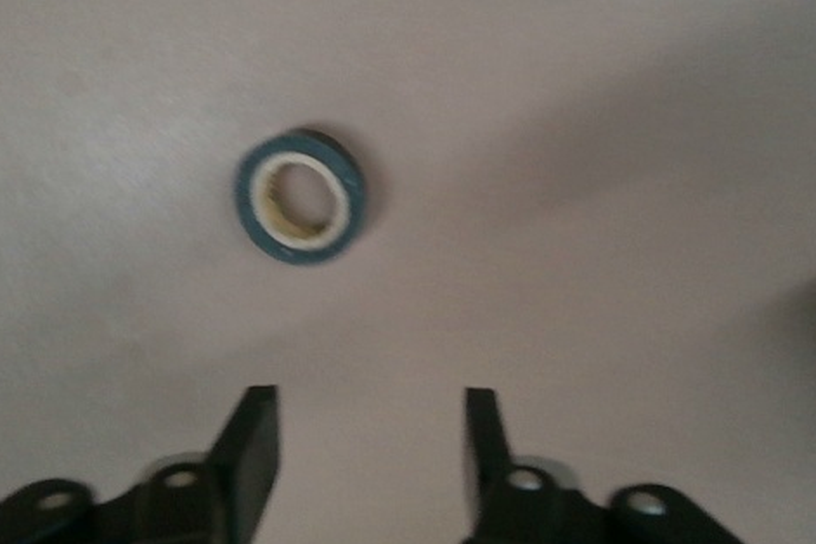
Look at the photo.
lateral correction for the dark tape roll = left
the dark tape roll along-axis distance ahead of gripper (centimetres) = 11
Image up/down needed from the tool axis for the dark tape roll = up
